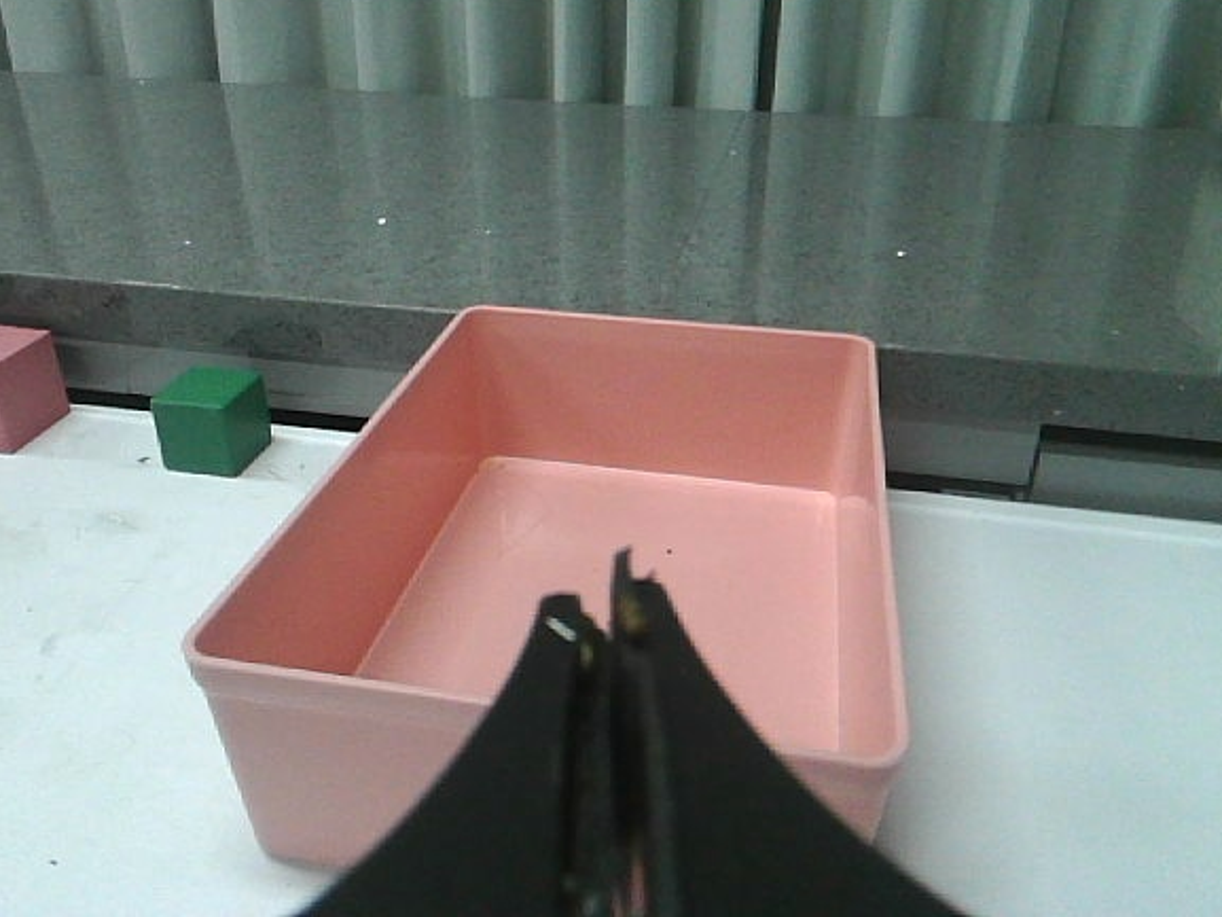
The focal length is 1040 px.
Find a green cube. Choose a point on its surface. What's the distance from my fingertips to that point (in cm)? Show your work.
Where the fingertips would meet: at (613, 670), depth ≈ 11.7 cm
Green cube: at (214, 430), depth ≈ 62.8 cm
Forward = object depth - fingertip depth = 62.8 - 11.7 = 51.1 cm
Right of the fingertips ≈ -22.6 cm
Down from the fingertips ≈ -0.4 cm
Total distance = sqrt(forward^2 + right^2 + down^2) = sqrt(51.1^2 + (-22.6)^2 + (-0.4)^2) = 55.9 cm
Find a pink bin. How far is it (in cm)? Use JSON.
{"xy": [547, 441], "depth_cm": 63.9}
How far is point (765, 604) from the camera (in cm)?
52.7
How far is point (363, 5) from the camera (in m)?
1.210
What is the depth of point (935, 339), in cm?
60.0
